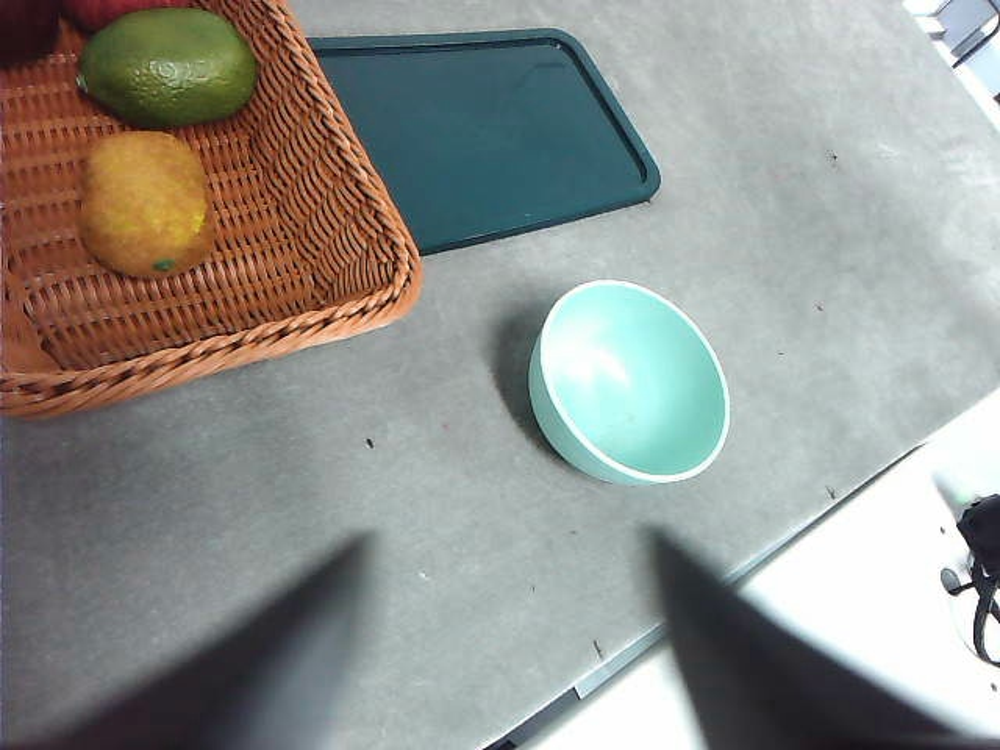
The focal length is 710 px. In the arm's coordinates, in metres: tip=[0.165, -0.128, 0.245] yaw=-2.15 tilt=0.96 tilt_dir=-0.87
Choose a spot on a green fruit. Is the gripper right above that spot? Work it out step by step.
Green fruit: at (169, 66)
Where the gripper would land: (316, 703)
Error right in the picture ≈ -0.116 m
Error up in the picture ≈ 0.266 m
Picture right, in the arm's axes = (cos(yaw), sin(yaw)) = (cos(-2.15), sin(-2.15)) = (-0.547, -0.837)
Picture up, in the arm's axes = (-sin(yaw), cos(yaw)) = (0.837, -0.547)
Move = error right × picture right + error up × picture up = -0.116 × (-0.547, -0.837) + 0.266 × (0.837, -0.547) = (0.286, -0.048) m
Goal = tip + move = (0.165, -0.128) + (0.286, -0.048) = (0.451, -0.176) m
Length of the move = √(0.286² + (-0.048)²) = 0.290 m
Lined up (within 0.02 m)? 0.290 ≥ 0.02, so no
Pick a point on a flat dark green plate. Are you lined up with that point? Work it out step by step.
Flat dark green plate: at (477, 132)
Where the gripper would land: (316, 703)
Error right in the picture ≈ 0.058 m
Error up in the picture ≈ 0.359 m
Picture right, in the arm's axes = (cos(yaw), sin(yaw)) = (cos(-2.15), sin(-2.15)) = (-0.547, -0.837)
Picture up, in the arm's axes = (-sin(yaw), cos(yaw)) = (0.837, -0.547)
Move = error right × picture right + error up × picture up = 0.058 × (-0.547, -0.837) + 0.359 × (0.837, -0.547) = (0.269, -0.245) m
Goal = tip + move = (0.165, -0.128) + (0.269, -0.245) = (0.434, -0.373) m
Length of the move = √(0.269² + (-0.245)²) = 0.364 m
Lined up (within 0.02 m)? 0.364 ≥ 0.02, so no
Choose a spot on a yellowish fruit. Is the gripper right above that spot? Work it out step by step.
Yellowish fruit: at (146, 205)
Where the gripper would land: (316, 703)
Error right in the picture ≈ -0.107 m
Error up in the picture ≈ 0.183 m
Picture right, in the arm's axes = (cos(yaw), sin(yaw)) = (cos(-2.15), sin(-2.15)) = (-0.547, -0.837)
Picture up, in the arm's axes = (-sin(yaw), cos(yaw)) = (0.837, -0.547)
Move = error right × picture right + error up × picture up = -0.107 × (-0.547, -0.837) + 0.183 × (0.837, -0.547) = (0.212, -0.011) m
Goal = tip + move = (0.165, -0.128) + (0.212, -0.011) = (0.377, -0.139) m
Length of the move = √(0.212² + (-0.011)²) = 0.212 m
Lined up (within 0.02 m)? 0.212 ≥ 0.02, so no
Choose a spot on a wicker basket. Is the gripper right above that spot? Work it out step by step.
Wicker basket: at (336, 235)
Where the gripper would land: (316, 703)
Error right in the picture ≈ -0.026 m (measured in the arm's xy plane; from this camera angle, the point appears right of the landing spot)
Error up in the picture ≈ 0.215 m
Picture right, in the arm's axes = (cos(yaw), sin(yaw)) = (cos(-2.15), sin(-2.15)) = (-0.547, -0.837)
Picture up, in the arm's axes = (-sin(yaw), cos(yaw)) = (0.837, -0.547)
Move = error right × picture right + error up × picture up = -0.026 × (-0.547, -0.837) + 0.215 × (0.837, -0.547) = (0.194, -0.096) m
Goal = tip + move = (0.165, -0.128) + (0.194, -0.096) = (0.359, -0.224) m
Length of the move = √(0.194² + (-0.096)²) = 0.216 m
Lined up (within 0.02 m)? 0.216 ≥ 0.02, so no
